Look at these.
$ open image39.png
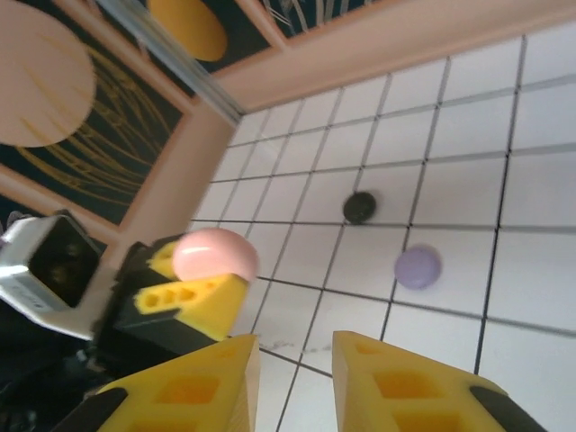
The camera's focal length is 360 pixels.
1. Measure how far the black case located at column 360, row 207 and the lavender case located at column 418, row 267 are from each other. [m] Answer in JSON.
{"estimate_m": 0.128}
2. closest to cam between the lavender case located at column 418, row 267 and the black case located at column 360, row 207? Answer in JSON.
{"estimate": "lavender case"}
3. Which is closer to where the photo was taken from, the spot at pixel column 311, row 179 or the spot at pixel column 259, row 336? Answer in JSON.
{"estimate": "spot at pixel column 259, row 336"}
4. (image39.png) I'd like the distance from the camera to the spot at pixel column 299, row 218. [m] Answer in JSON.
{"estimate_m": 0.583}
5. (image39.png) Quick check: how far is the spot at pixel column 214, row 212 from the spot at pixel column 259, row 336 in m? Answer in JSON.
{"estimate_m": 0.325}
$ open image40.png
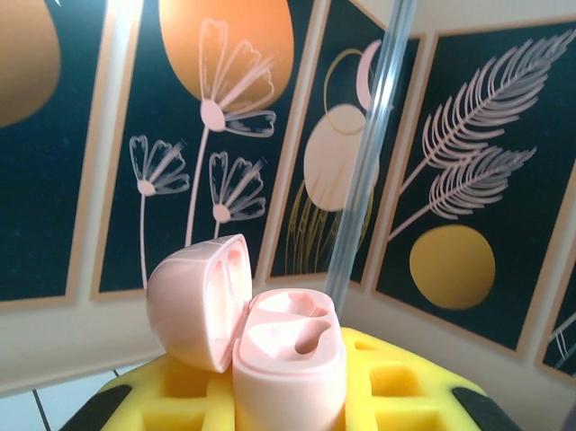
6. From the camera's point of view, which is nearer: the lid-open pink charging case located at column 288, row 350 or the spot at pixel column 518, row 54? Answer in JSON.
{"estimate": "lid-open pink charging case located at column 288, row 350"}
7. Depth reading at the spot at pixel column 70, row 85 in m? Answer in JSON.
{"estimate_m": 0.438}
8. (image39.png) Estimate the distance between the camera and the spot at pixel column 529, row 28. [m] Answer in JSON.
{"estimate_m": 0.486}
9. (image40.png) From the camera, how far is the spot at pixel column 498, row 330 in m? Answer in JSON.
{"estimate_m": 0.684}
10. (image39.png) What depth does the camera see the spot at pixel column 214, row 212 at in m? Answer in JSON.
{"estimate_m": 0.755}
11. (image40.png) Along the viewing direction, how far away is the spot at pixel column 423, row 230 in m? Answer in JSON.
{"estimate_m": 0.800}
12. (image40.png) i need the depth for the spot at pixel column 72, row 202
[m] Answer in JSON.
{"estimate_m": 0.471}
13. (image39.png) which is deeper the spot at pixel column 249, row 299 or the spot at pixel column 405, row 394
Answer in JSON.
{"estimate": "spot at pixel column 249, row 299"}
